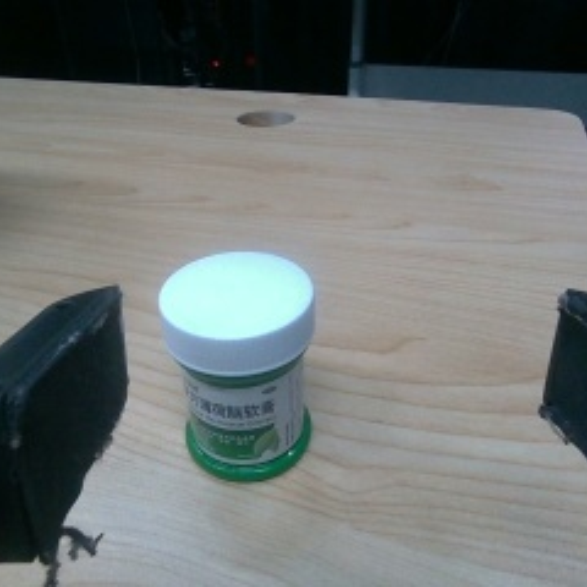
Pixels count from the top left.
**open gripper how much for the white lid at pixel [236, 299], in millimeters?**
37 mm

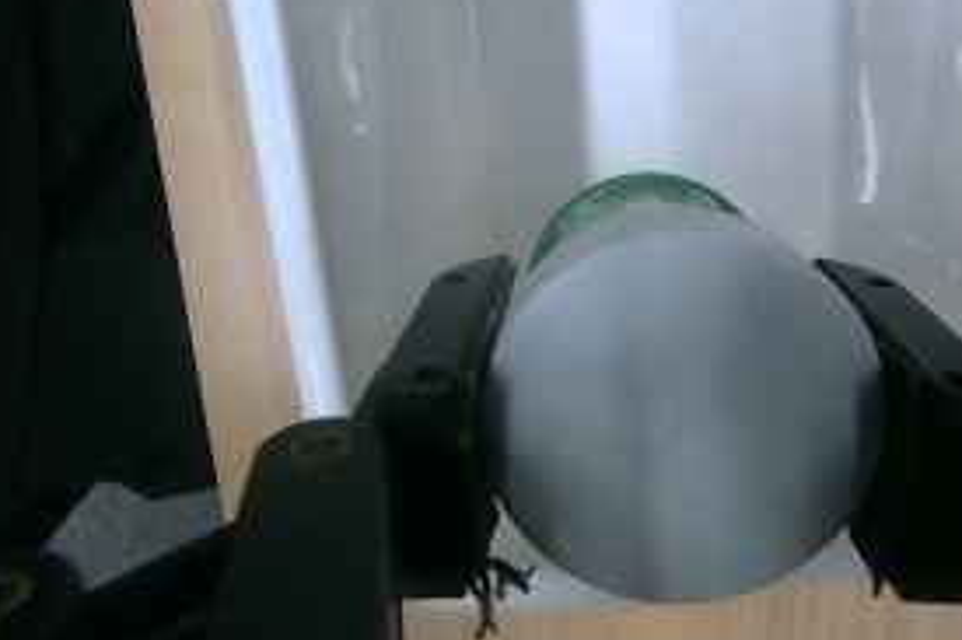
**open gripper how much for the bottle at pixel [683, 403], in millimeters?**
43 mm

